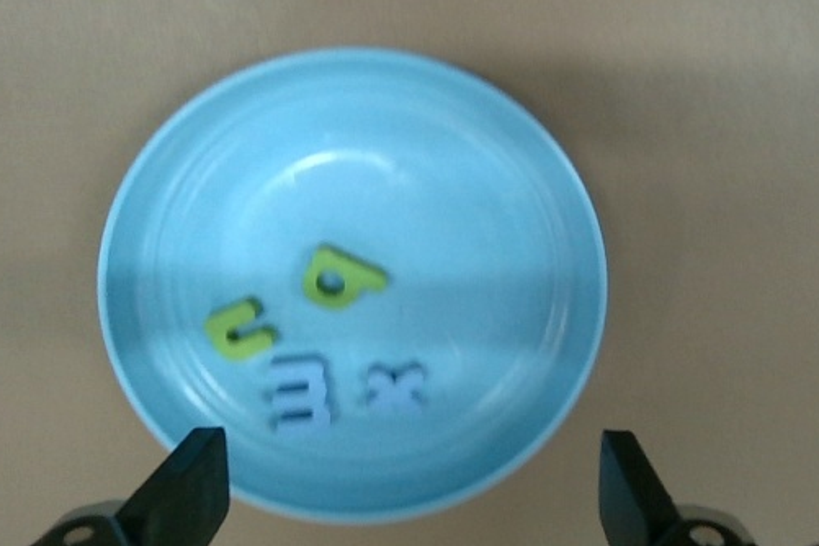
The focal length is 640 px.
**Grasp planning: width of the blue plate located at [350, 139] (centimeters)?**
19.7 cm

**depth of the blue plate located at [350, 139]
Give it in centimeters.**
25.4 cm

